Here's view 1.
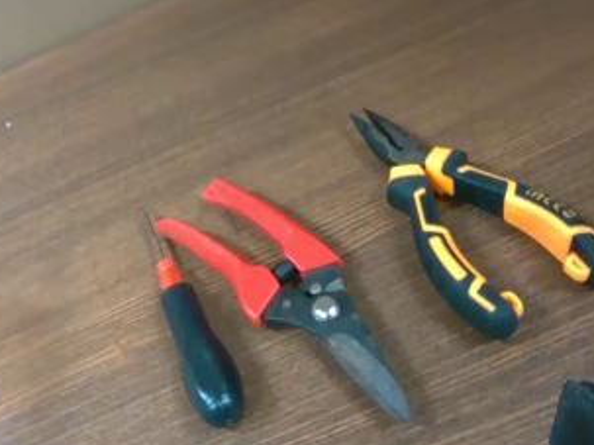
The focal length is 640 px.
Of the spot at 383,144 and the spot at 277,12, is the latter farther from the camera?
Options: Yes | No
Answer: Yes
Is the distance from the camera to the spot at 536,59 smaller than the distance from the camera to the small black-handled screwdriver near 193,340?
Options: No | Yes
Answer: No
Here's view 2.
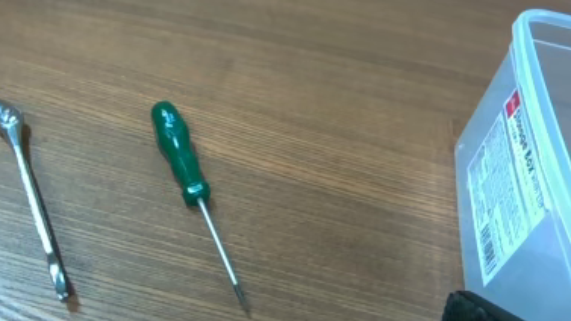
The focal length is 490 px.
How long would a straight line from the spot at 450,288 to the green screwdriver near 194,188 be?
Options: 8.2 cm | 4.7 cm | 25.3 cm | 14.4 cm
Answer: 14.4 cm
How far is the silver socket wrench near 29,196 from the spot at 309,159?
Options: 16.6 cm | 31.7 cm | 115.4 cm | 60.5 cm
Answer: 16.6 cm
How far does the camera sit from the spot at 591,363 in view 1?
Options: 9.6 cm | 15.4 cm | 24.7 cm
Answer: 24.7 cm
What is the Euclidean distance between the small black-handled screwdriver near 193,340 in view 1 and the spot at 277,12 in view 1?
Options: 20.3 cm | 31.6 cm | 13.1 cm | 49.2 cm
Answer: 31.6 cm
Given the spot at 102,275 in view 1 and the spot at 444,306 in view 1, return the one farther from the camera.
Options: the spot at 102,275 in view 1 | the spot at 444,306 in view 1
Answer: the spot at 102,275 in view 1
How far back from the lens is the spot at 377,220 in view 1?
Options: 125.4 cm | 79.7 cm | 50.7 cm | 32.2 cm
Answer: 32.2 cm
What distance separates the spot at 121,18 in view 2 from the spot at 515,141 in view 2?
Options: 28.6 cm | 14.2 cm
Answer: 28.6 cm
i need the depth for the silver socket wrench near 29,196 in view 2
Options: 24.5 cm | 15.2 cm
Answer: 24.5 cm
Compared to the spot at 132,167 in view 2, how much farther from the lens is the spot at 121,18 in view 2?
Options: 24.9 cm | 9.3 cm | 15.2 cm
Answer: 9.3 cm
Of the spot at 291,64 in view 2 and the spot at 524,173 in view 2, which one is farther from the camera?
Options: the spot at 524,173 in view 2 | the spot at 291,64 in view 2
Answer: the spot at 291,64 in view 2
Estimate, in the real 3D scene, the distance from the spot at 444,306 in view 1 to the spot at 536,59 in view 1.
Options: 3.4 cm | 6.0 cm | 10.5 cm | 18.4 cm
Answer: 18.4 cm
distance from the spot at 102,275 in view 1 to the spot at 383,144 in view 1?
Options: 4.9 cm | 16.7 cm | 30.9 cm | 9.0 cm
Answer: 16.7 cm
